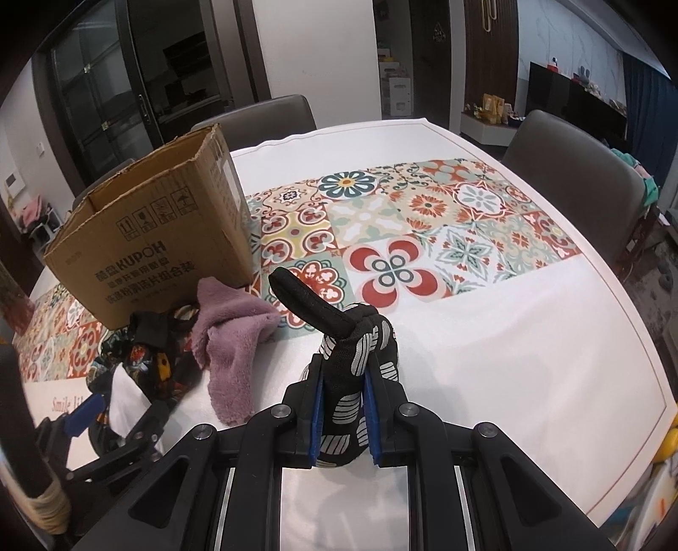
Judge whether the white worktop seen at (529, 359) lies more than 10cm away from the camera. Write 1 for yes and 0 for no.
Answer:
1
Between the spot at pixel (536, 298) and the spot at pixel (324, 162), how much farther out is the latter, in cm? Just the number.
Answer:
23.3
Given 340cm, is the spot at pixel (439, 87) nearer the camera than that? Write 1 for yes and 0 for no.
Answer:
1
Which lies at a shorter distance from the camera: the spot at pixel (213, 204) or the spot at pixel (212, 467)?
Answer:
spot at pixel (212, 467)
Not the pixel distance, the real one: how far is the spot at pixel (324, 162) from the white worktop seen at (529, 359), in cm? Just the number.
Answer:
45.9
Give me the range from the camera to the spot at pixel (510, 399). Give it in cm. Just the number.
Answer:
17.0
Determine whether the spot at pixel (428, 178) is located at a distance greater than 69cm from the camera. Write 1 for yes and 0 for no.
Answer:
0
